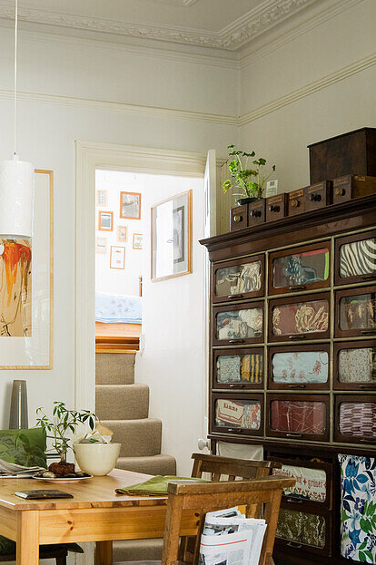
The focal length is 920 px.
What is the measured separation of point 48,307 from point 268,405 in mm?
1565

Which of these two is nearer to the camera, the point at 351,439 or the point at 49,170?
the point at 351,439

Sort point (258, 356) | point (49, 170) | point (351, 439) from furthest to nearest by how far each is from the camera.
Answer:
point (49, 170)
point (258, 356)
point (351, 439)

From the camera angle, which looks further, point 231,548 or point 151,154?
point 151,154

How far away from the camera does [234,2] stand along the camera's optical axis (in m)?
5.28

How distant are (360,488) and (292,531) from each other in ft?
1.78

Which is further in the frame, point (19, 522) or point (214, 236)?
point (214, 236)

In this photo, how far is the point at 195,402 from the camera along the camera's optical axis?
660 cm

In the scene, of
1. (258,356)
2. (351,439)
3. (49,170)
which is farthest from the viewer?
(49,170)

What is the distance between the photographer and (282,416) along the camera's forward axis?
4336 millimetres

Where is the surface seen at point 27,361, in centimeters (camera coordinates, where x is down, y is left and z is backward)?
(46, 93, -527)

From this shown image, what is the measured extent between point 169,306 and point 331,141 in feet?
9.71

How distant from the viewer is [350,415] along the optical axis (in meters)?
3.88

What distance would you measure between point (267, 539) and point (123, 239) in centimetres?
621

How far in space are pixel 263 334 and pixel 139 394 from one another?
290 cm

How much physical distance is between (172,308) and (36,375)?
2.00 metres

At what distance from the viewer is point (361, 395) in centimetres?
382

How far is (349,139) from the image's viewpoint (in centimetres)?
430

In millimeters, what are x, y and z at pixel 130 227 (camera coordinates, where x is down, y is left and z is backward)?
(-522, 548, -8767)

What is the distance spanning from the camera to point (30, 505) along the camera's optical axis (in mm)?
2780

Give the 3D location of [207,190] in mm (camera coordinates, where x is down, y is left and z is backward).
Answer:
(-562, -120, -5714)

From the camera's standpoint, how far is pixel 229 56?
19.6 feet

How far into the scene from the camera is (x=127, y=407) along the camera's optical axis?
723cm
